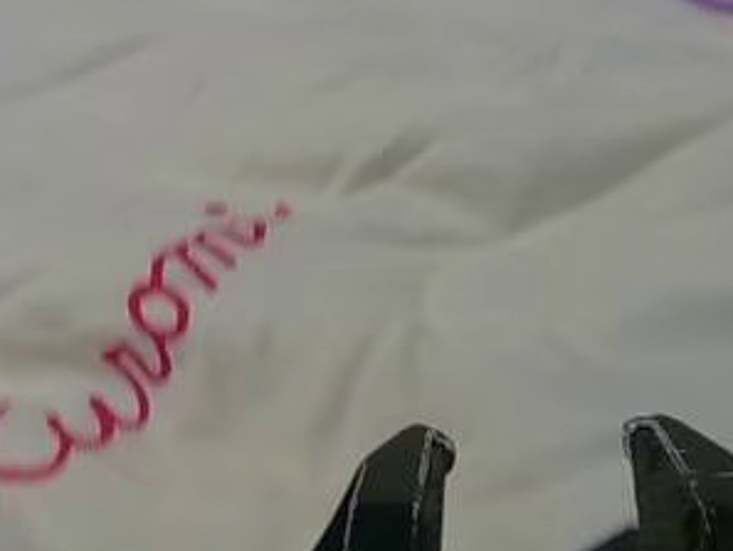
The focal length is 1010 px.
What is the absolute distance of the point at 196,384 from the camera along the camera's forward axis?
27.3cm

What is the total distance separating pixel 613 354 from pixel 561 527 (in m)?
0.048

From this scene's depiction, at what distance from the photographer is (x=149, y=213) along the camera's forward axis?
320mm

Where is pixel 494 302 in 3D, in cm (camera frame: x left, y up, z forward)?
(-3.4, -0.7, 26.4)

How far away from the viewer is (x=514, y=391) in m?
0.242

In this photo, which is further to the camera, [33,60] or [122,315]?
[33,60]

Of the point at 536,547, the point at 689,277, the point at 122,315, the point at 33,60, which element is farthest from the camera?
the point at 33,60

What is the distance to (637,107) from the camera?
300 millimetres

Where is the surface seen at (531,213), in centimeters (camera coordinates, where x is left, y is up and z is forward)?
(-4.6, 1.7, 28.2)

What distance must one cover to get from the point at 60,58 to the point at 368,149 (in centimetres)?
13.3

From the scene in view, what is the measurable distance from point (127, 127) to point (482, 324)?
15.3 cm

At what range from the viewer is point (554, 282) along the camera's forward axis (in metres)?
0.263

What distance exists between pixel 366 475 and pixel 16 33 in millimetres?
345

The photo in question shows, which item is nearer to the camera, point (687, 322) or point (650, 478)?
point (650, 478)

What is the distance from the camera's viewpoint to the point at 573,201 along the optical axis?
0.923 ft

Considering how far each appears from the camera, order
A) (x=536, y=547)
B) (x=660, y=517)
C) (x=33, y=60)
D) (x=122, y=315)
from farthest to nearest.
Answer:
(x=33, y=60) > (x=122, y=315) > (x=536, y=547) > (x=660, y=517)

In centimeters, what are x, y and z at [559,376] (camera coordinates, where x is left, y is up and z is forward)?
(-4.6, -2.5, 24.1)

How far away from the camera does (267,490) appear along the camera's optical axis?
0.800ft

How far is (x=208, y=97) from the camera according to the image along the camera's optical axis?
34.9 centimetres

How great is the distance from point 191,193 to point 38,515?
10.9 cm

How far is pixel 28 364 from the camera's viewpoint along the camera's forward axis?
0.294m

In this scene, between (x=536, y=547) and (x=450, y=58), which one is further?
(x=450, y=58)

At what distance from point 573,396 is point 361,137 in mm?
120
